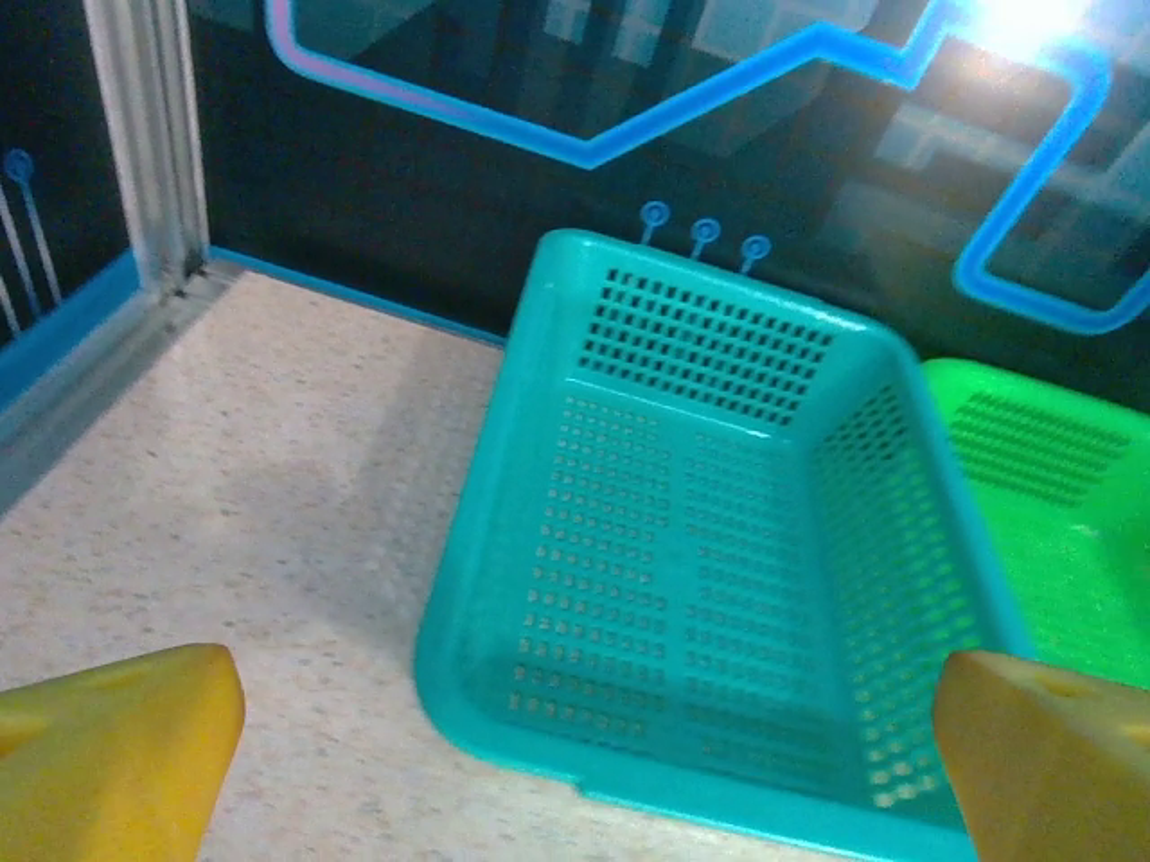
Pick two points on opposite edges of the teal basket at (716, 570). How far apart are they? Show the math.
Real span ≈ 25.9 cm
Opposite edges: (469, 476), (1027, 645)
Apparent span = sqrt((1027 - 469)^2 + (645 - 476)^2) = 583 px
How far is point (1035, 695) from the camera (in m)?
0.075
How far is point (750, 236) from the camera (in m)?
0.477
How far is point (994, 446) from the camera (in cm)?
52.5
